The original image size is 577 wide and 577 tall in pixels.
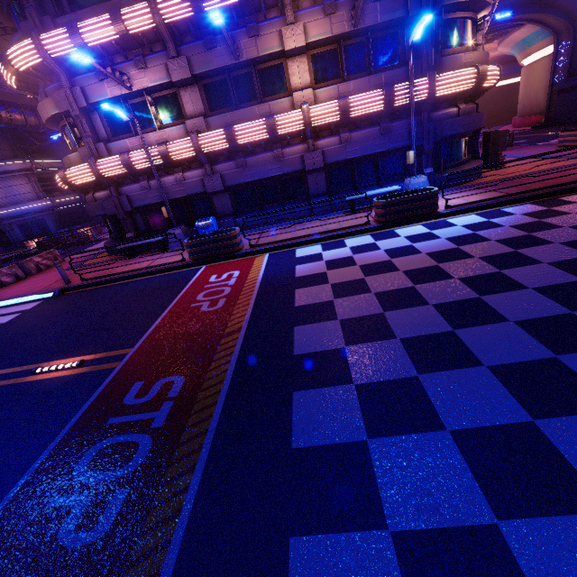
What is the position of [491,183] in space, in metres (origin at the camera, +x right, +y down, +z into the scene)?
(9.27, -4.79, 13.15)

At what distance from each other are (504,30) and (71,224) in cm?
5823

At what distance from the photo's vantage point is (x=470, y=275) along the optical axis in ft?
21.0

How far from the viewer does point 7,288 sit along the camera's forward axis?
48.8 feet

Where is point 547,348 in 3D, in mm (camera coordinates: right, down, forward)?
(3660, 847, 4074)

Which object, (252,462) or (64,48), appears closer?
(252,462)

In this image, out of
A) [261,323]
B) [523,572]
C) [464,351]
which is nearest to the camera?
[523,572]

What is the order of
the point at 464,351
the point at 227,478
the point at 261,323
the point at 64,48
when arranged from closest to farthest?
the point at 227,478 < the point at 464,351 < the point at 261,323 < the point at 64,48

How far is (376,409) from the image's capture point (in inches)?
148

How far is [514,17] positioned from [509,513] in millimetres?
47707

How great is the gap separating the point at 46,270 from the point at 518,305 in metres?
22.2

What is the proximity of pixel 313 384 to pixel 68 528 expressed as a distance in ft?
10.8

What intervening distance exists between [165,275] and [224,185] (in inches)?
224

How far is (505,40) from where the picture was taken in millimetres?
37875

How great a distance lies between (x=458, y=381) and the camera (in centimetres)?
388

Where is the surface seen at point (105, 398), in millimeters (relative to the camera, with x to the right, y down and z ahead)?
(-3260, 1972, 5152)

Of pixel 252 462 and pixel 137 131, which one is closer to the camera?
pixel 252 462

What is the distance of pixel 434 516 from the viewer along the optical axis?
2.61m

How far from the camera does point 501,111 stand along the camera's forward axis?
66.5 meters

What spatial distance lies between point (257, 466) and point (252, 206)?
13.8m

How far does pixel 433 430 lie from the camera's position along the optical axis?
3.34m

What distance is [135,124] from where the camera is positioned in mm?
12430

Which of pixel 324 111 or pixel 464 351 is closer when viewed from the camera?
pixel 464 351
